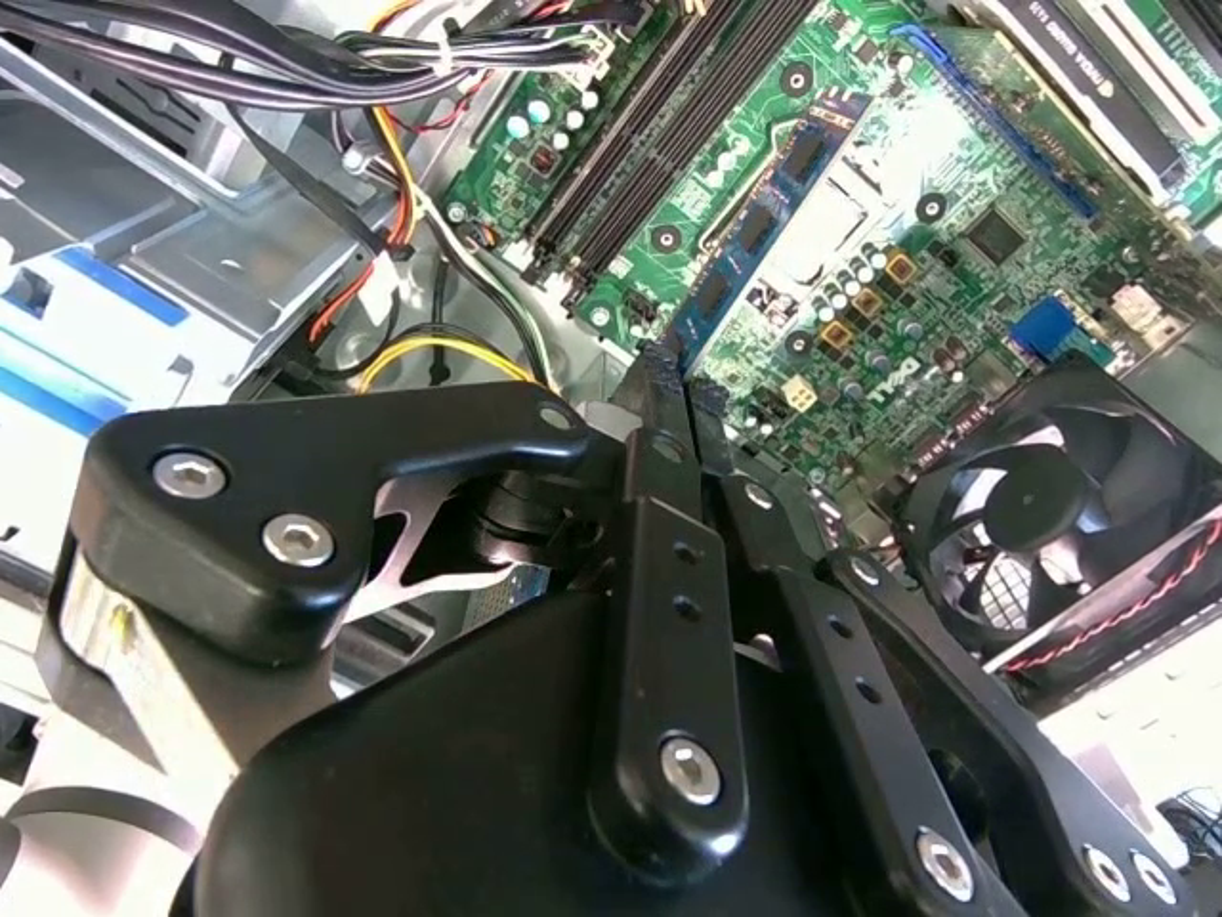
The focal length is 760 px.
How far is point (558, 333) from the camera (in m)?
0.34
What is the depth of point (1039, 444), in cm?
26.8
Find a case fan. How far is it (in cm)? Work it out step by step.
Pixel: (1039, 518)
Opposite edges: (922, 583), (1160, 418)
Apparent span = √((1160 - 922)² + (583 - 418)²) = 290 px
Real span ≈ 9.4 cm
Distance from the camera = focal length × real span / apparent span = 760 × 9.4 / 290 = 24.6 cm
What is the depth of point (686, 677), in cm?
7.3
